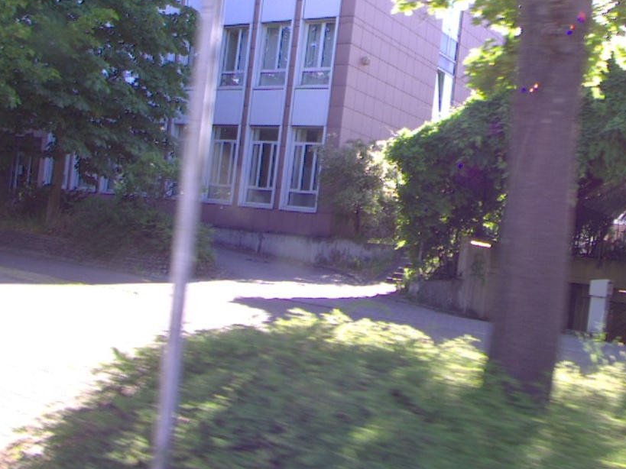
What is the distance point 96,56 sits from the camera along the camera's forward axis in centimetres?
2063

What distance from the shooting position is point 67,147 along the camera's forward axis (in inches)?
743

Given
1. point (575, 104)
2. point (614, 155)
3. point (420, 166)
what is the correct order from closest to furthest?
point (575, 104), point (614, 155), point (420, 166)

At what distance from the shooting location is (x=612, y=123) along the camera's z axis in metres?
15.3

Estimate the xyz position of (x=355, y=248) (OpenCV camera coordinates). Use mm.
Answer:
(1341, 416, 23370)

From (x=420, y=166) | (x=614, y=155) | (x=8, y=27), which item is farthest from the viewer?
(x=8, y=27)

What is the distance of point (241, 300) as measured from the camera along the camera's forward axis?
45.6 ft

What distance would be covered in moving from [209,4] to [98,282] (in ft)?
40.6

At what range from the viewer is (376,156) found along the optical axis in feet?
74.6

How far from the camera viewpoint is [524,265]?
3830mm

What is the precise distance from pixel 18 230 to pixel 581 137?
1961 cm

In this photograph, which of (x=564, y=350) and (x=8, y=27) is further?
(x=8, y=27)

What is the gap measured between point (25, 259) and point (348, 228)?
10.5 meters

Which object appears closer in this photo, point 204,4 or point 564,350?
point 204,4

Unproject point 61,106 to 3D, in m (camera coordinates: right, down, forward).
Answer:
(-5.80, -2.86, 18.34)

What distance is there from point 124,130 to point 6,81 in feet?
13.5

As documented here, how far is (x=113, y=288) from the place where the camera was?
1388 cm

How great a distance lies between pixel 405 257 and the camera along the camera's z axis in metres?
22.2

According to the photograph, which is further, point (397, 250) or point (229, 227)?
point (229, 227)

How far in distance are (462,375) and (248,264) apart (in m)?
18.1

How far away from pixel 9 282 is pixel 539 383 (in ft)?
36.4

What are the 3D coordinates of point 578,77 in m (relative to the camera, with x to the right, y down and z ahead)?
(1.40, -0.80, 3.90)

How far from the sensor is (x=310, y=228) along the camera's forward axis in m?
25.1
